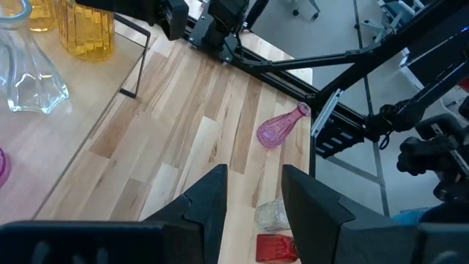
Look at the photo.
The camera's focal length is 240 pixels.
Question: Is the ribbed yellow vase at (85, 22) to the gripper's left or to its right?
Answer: left

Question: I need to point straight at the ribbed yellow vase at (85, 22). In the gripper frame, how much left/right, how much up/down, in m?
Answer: left by 0.198 / up by 0.086

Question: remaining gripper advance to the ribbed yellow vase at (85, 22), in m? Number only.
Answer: 0.224

